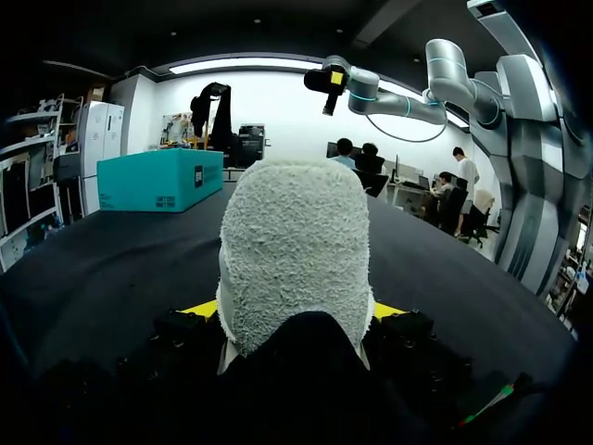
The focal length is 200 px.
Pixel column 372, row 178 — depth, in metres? Around 1.581 metres
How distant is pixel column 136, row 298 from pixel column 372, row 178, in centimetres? Around 174.2 centimetres
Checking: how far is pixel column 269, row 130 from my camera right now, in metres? Around 2.819 metres
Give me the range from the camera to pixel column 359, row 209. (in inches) Around 2.6 inches
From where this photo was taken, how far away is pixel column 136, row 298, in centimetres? Around 12.7 centimetres
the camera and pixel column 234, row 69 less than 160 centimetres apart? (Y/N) N
